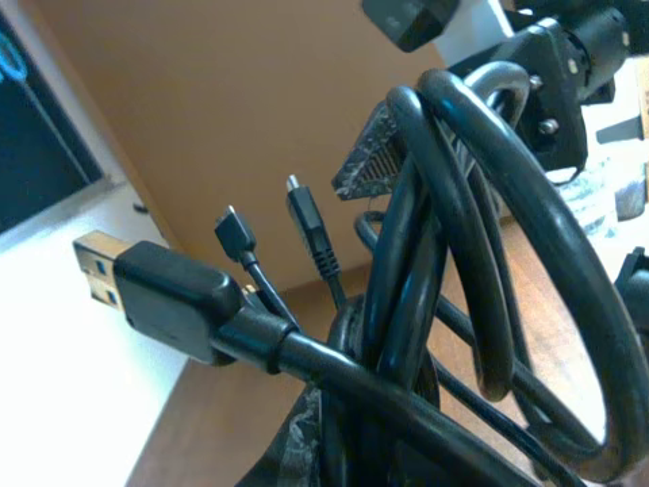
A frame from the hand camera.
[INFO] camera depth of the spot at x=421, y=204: 83 millimetres
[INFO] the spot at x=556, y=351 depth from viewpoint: 578 millimetres
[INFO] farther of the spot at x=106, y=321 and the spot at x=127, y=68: the spot at x=127, y=68
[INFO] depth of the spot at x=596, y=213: 2008 millimetres
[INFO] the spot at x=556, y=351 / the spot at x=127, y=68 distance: 929 millimetres
